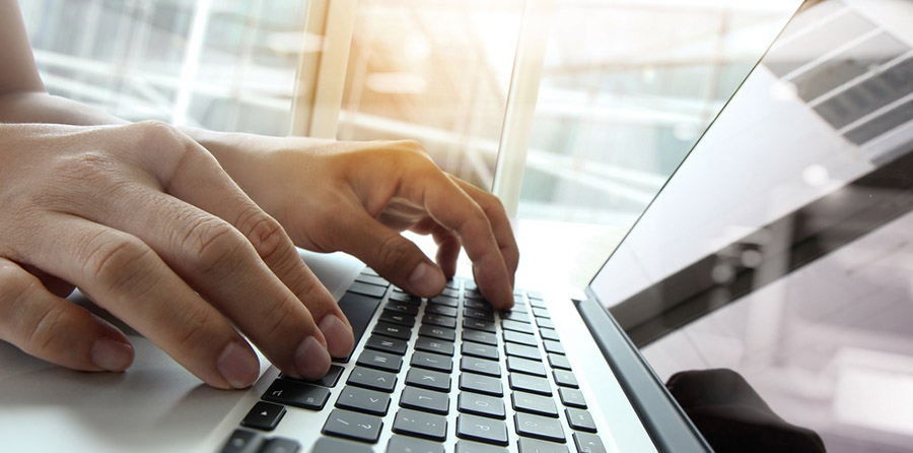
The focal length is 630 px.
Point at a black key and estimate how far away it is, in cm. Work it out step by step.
Pixel: (358, 313)
Endpoints: (348, 361), (359, 295)
Size in pixels = √((359 - 348)² + (361 - 295)²) = 67 px
Actual size ≈ 4.5 cm
Depth = focal length · actual size / size in pixels = 630 · 4.5 / 67 = 42.3 cm
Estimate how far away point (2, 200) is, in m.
0.301
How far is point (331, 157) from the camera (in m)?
0.521
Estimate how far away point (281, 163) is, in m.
0.521
